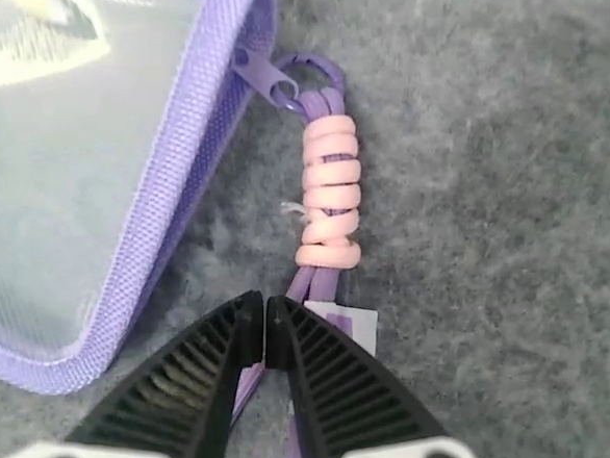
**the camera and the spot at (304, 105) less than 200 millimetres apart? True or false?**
True

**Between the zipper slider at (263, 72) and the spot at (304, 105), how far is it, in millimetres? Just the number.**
15

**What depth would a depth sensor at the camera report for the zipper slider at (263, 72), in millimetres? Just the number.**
135

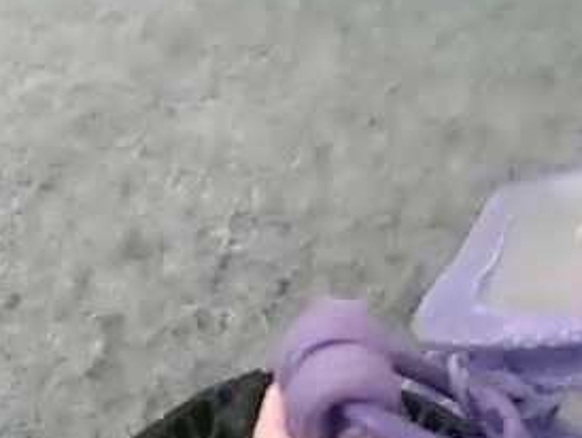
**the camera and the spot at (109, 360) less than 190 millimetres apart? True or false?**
False

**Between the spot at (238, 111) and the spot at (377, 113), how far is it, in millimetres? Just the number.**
56

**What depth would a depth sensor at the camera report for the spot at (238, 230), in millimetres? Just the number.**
342

